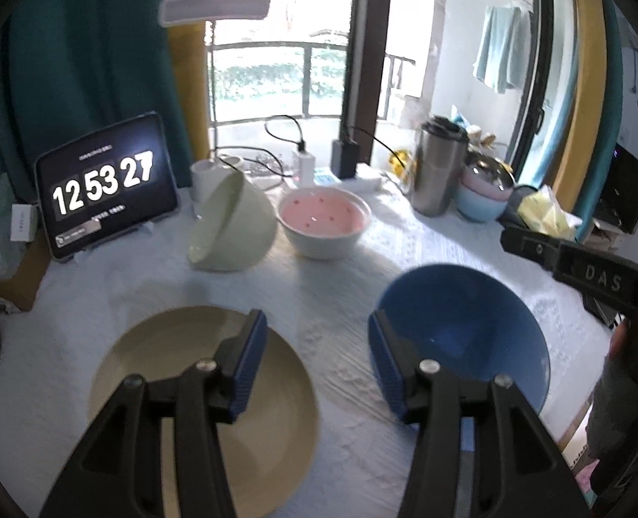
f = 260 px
Checking the beige plate near (267, 430) against the tipped pale-green bowl near (232, 229), the farther from the camera turns out to be the tipped pale-green bowl.
For the blue bowl near (477, 339) versus pixel (248, 355), closer to the camera is pixel (248, 355).
In the depth comparison of pixel (251, 429) and pixel (244, 293), the closer one is pixel (251, 429).
